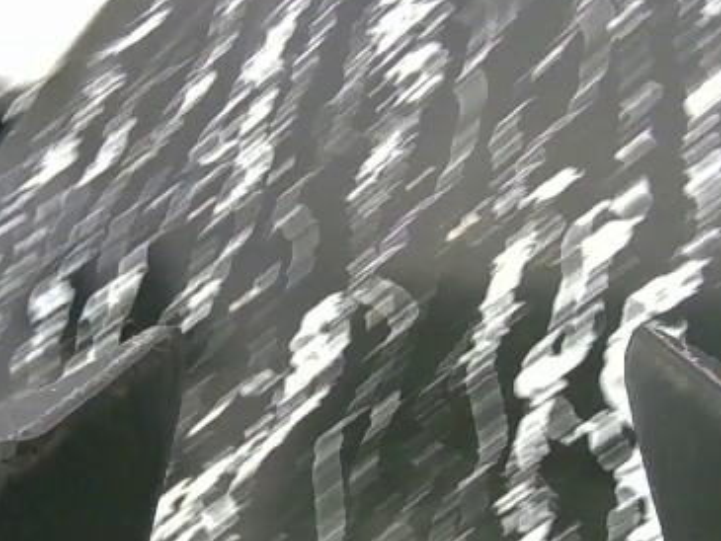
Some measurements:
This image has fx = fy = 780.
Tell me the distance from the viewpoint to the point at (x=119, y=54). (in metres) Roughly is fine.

0.67

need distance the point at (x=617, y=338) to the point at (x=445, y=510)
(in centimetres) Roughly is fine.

11

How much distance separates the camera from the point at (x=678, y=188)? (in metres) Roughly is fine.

0.38

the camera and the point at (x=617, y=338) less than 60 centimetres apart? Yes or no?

Yes

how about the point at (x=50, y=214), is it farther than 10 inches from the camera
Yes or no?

Yes

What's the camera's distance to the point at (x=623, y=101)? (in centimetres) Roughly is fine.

43

